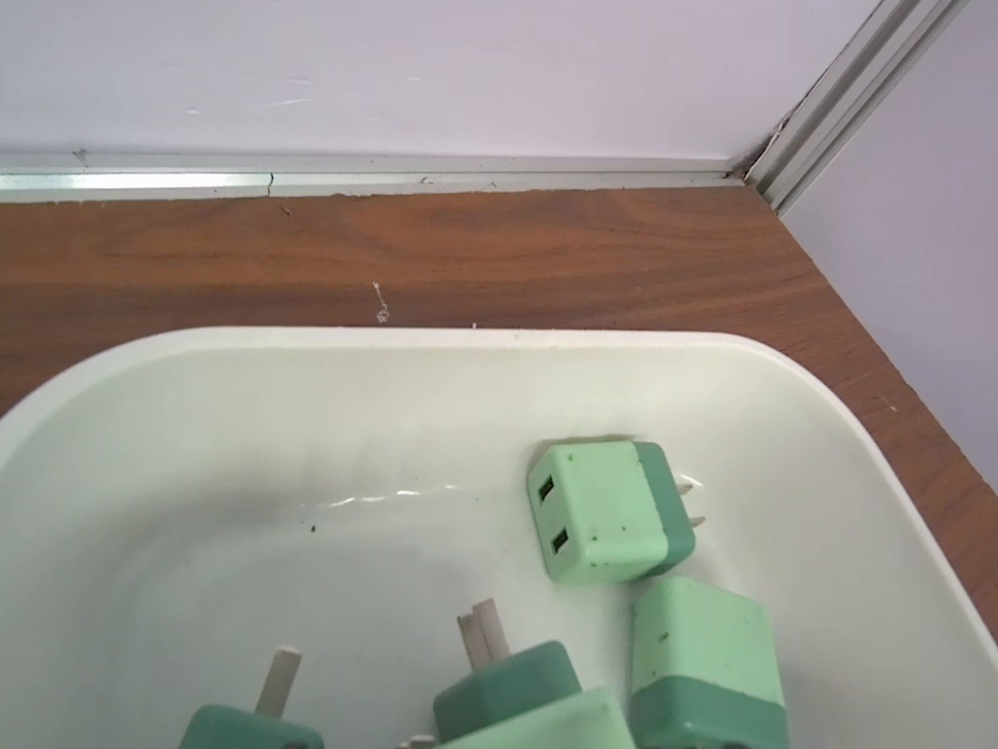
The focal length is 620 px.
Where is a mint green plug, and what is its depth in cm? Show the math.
Pixel: (608, 510)
Edges: (535, 523), (679, 494)
Size in pixels = √((679 − 535)² + (523 − 494)²) = 147 px
True size ≈ 4.8 cm
Depth = focal length × true size ÷ size in pixels = 620 × 4.8 ÷ 147 = 20.2 cm
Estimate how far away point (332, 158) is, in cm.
28.7
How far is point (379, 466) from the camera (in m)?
0.185
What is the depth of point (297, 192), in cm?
27.0
